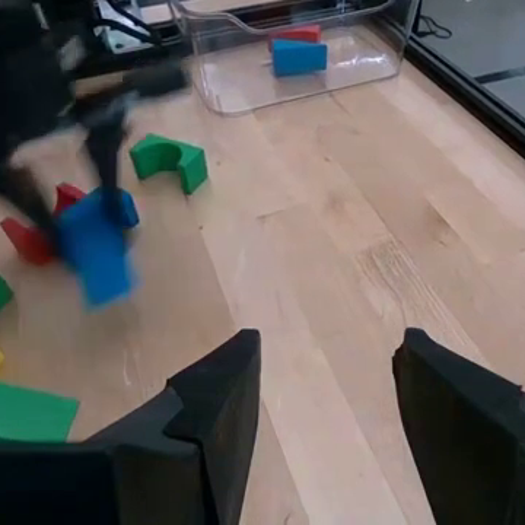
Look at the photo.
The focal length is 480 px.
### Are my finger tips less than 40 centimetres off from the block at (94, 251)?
Yes

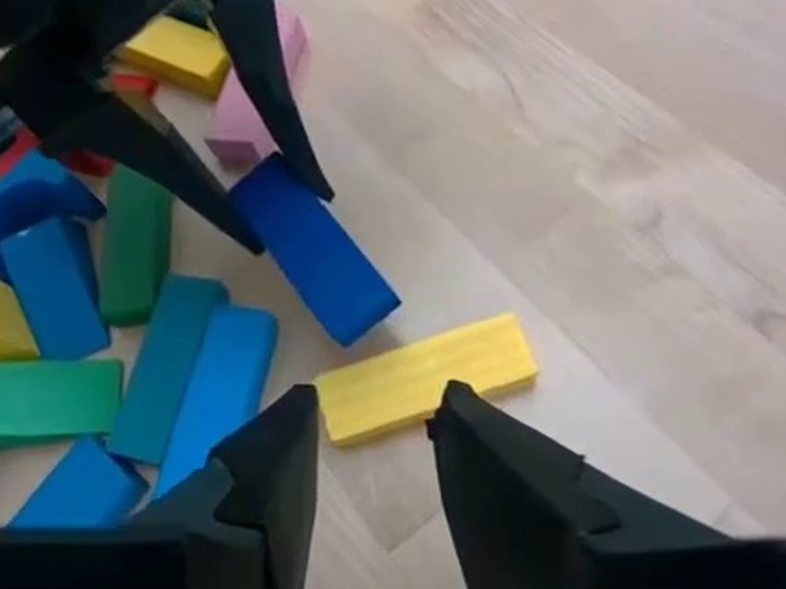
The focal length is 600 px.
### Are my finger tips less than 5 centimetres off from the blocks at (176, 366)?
No

